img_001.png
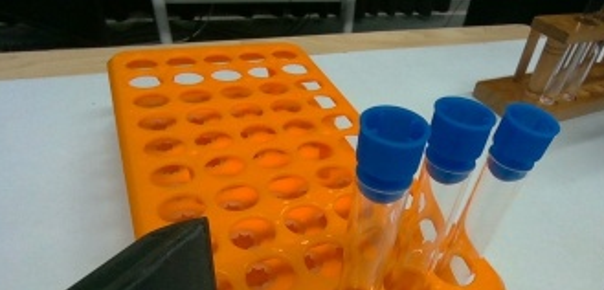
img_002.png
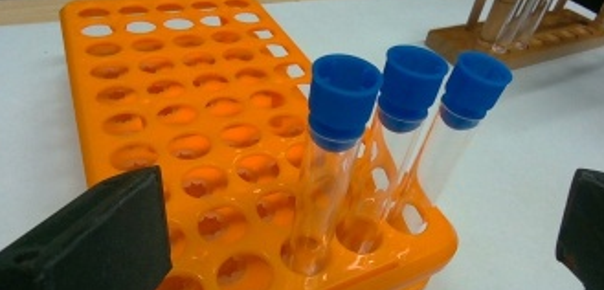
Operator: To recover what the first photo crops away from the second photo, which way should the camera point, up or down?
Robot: down
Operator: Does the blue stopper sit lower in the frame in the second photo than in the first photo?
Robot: no
